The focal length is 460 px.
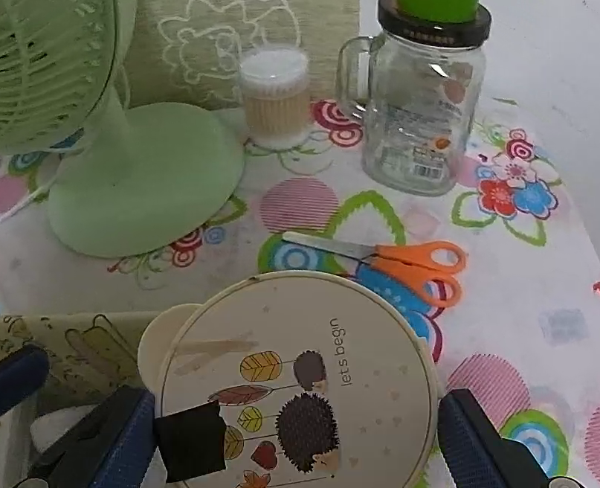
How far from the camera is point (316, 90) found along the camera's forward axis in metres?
0.420

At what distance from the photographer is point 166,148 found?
1.167ft

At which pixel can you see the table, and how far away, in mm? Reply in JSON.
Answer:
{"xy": [526, 304], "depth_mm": 276}

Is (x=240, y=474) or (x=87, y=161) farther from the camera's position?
(x=87, y=161)

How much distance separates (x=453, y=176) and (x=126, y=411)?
0.929 feet

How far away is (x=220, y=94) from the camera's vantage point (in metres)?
0.427

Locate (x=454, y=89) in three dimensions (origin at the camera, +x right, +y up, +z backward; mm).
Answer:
(95, 97, -263)

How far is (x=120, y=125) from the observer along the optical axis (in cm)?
31.6

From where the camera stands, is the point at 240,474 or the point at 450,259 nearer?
the point at 240,474

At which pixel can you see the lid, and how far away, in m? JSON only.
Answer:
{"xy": [300, 408], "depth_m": 0.109}

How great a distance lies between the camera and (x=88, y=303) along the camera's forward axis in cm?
29.7

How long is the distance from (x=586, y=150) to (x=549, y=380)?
38.8 centimetres

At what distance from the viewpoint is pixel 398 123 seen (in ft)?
0.956

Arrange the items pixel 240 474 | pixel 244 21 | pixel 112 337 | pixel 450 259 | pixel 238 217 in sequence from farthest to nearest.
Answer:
pixel 244 21, pixel 238 217, pixel 450 259, pixel 112 337, pixel 240 474

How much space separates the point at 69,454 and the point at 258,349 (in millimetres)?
55

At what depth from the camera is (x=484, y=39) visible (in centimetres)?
24.3

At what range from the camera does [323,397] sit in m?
0.110

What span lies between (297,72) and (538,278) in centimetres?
23.1

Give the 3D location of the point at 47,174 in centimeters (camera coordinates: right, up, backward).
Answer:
(-24.3, 7.1, -39.2)
